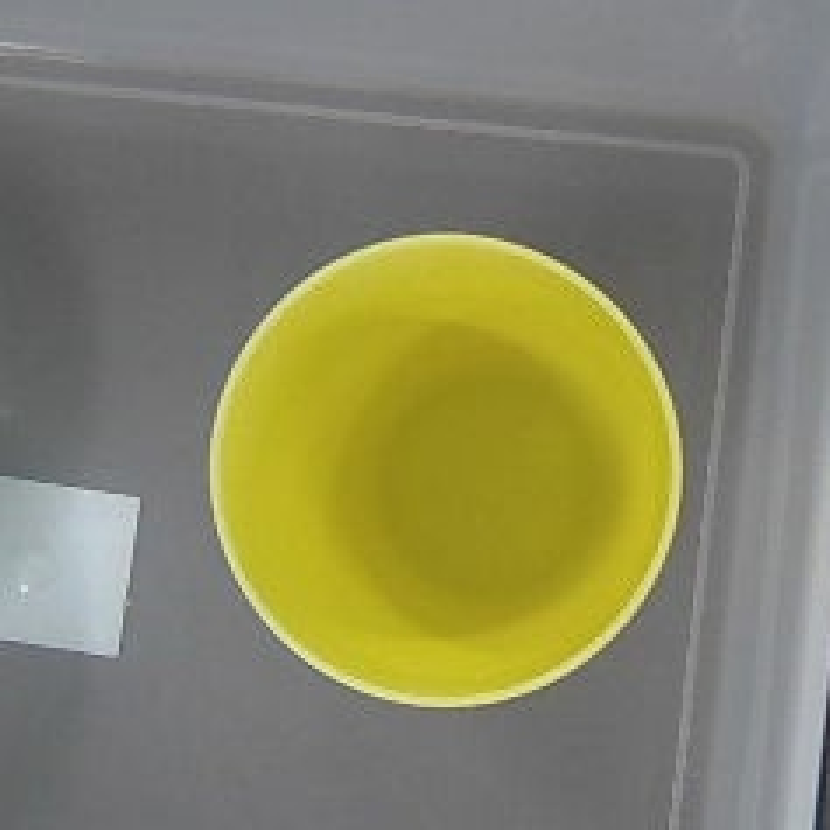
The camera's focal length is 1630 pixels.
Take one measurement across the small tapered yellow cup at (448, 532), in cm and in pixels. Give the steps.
Real size ≈ 7.8 cm
Edge pixels: (448, 232), (448, 709)
Size in the image = 709 − 232 = 477 px
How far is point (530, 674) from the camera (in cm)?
27.4
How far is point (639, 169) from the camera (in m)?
0.343
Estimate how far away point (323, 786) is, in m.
0.349
